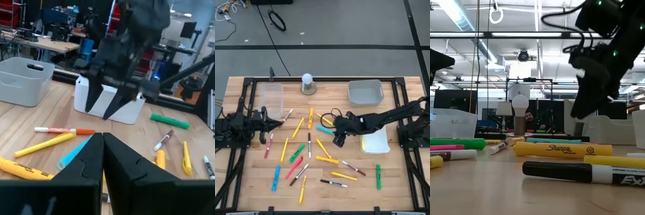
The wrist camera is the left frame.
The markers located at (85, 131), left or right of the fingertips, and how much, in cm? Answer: left by 1.4 centimetres
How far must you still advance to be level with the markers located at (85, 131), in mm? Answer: 302 millimetres
